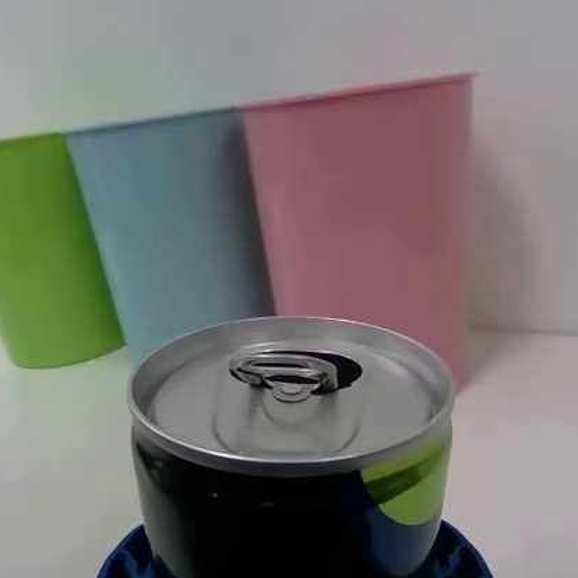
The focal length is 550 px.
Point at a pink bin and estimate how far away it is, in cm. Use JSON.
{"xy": [365, 204], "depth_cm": 33.8}
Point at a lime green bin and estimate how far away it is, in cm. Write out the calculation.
Position in the image: (24, 222)
Opposite edges: (0, 143), (65, 365)
Size in pixels = √((65 − 0)² + (365 − 143)²) = 231 px
Actual size ≈ 21.9 cm
Distance = focal length × actual size ÷ size in pixels = 550 × 21.9 ÷ 231 = 52.1 cm
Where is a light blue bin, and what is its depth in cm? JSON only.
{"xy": [173, 226], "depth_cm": 42.9}
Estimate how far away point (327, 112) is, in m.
0.314
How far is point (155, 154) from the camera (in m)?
0.404
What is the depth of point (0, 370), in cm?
58.1
